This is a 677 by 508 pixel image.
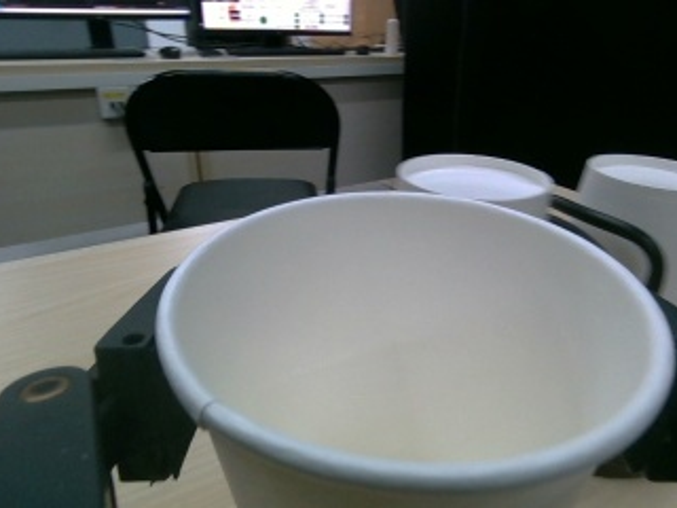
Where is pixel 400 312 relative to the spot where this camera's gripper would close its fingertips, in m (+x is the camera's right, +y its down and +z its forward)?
(0.006, 0.009, 0.010)

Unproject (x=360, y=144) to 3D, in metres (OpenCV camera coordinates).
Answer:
(0.087, -0.428, 1.799)

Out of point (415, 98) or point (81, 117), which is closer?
point (81, 117)

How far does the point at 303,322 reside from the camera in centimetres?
11.3

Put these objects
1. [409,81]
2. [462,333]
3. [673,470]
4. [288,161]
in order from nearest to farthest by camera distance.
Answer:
[673,470], [462,333], [409,81], [288,161]

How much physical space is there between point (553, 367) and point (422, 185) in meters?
0.09

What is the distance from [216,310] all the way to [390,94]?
1.80 metres

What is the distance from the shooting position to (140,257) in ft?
1.42

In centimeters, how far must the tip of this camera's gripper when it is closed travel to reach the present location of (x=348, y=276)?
1.1

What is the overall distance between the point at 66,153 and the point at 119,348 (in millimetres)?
1477

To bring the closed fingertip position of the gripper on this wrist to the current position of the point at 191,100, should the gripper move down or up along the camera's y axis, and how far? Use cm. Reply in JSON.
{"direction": "up", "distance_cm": 30.8}

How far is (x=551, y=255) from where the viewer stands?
0.306 ft

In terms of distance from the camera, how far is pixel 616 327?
7.6cm

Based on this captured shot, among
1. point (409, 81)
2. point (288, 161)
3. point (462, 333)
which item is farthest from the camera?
point (288, 161)

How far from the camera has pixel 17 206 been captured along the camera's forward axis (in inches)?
51.22

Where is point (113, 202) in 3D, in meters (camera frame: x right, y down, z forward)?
(-0.694, -0.160, 1.406)

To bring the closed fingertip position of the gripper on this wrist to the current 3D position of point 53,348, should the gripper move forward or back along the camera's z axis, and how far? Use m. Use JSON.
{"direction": "forward", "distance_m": 0.199}

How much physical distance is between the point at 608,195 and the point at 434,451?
0.14 meters

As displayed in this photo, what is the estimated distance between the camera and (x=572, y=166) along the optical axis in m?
1.26

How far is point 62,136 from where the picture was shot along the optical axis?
4.220 feet

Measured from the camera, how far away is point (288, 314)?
0.355 feet

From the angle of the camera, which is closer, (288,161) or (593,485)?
(593,485)

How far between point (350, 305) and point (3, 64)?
1.47 m

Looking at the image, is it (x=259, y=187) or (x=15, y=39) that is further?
(x=15, y=39)

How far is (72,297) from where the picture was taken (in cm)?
36.9

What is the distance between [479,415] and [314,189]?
4.030 feet

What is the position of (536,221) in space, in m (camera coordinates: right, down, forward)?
(0.042, -0.007, 0.097)
